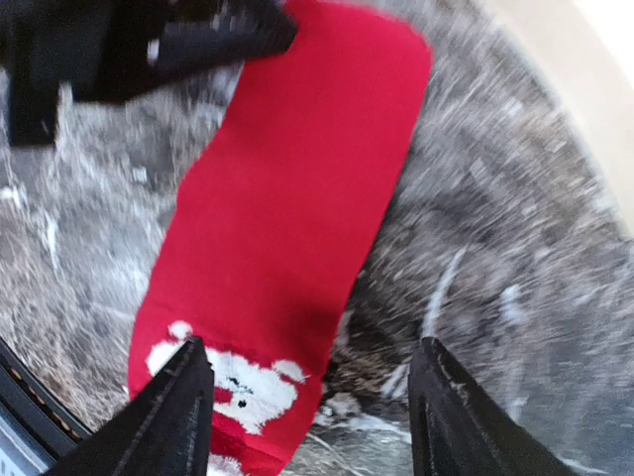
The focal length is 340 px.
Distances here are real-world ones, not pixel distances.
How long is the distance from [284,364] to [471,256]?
0.295 ft

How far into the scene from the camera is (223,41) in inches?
4.08

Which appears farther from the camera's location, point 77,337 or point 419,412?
point 77,337

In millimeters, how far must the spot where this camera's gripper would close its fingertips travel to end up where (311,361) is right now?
53

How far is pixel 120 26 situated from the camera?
7.0 centimetres

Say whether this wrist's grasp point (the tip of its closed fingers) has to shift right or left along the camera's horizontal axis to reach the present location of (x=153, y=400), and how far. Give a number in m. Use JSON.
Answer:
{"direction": "left", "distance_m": 0.029}

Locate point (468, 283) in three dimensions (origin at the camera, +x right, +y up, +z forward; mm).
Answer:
(69, -19, 133)

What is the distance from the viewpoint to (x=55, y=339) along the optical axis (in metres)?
0.14

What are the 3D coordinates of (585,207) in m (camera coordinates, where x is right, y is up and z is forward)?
(0.141, 0.016, 0.131)

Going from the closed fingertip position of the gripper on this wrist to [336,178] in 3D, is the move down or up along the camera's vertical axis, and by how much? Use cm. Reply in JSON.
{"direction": "up", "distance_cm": 5.4}

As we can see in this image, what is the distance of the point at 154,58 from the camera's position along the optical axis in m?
0.09

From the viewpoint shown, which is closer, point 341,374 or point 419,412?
point 419,412

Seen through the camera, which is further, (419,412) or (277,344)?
(277,344)

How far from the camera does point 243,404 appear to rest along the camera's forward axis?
130 mm

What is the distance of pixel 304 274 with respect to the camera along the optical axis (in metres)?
0.13

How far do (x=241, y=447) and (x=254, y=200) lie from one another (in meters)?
0.11

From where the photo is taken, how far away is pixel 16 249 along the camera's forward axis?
0.15m

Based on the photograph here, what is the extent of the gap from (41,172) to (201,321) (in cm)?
13.2

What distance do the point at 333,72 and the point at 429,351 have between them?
0.12m

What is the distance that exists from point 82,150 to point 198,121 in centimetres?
6.9

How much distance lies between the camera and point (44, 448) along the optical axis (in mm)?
141

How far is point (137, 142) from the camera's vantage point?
0.15 meters

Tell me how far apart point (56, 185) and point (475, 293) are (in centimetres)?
21.6

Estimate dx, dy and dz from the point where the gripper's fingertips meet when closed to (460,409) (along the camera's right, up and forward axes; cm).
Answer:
(2.6, 0.0, -2.9)

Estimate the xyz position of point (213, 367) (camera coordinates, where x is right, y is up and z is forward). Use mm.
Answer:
(-39, -53, 130)
